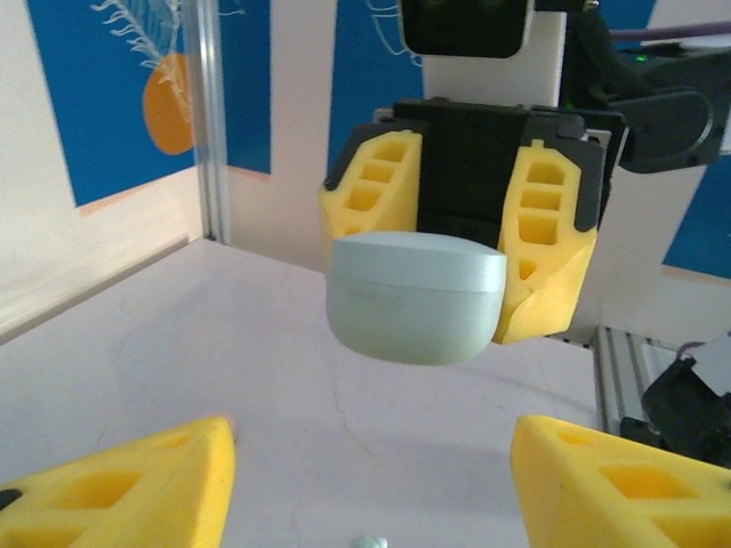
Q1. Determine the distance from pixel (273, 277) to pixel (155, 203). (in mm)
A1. Approximately 241 millimeters.

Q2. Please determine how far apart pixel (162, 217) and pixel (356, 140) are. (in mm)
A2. Approximately 723 millimeters.

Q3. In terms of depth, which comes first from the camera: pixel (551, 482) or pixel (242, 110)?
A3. Pixel (551, 482).

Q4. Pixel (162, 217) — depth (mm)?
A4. Approximately 786 millimeters.

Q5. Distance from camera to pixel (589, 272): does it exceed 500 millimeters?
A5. Yes.

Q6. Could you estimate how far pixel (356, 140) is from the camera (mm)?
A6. Approximately 158 millimeters.

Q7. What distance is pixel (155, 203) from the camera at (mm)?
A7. Approximately 765 millimeters.

